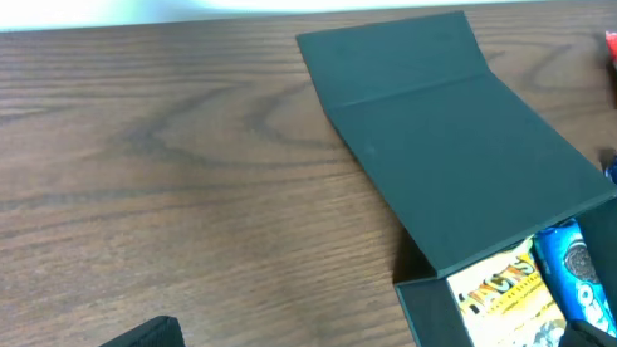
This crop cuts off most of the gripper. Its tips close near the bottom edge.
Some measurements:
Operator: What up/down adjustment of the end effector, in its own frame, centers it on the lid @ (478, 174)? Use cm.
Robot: down 6.2 cm
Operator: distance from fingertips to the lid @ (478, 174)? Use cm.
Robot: 26.8 cm
